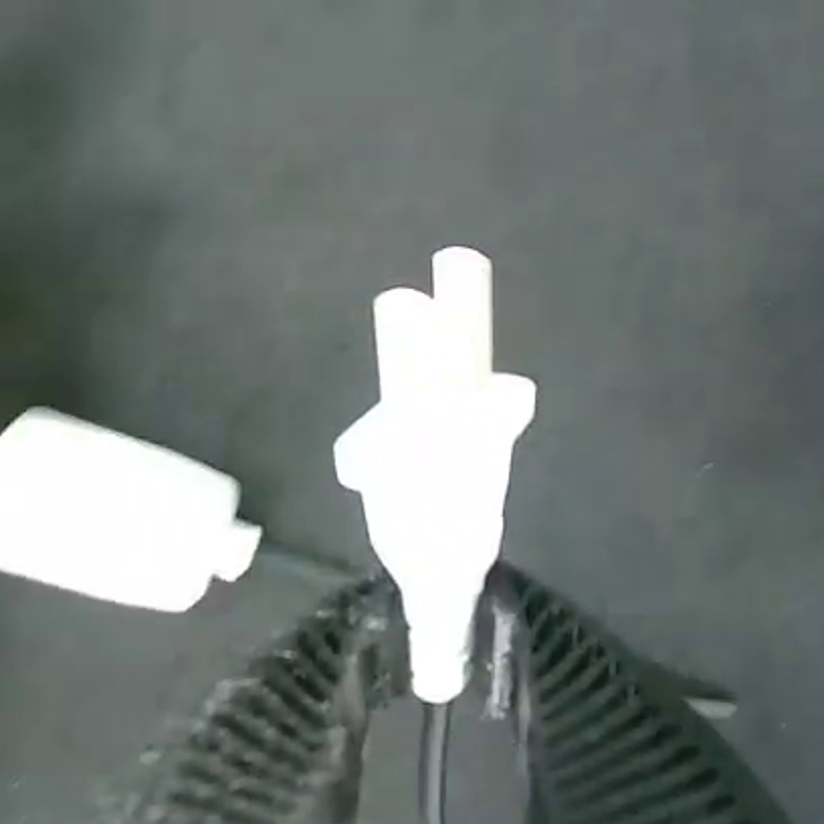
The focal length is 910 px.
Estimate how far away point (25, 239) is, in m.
0.191
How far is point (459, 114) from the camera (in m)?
0.184
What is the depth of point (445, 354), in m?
0.126
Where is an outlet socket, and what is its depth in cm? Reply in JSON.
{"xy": [95, 518], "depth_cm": 19.3}
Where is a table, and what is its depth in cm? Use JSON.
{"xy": [675, 162], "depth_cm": 18.7}
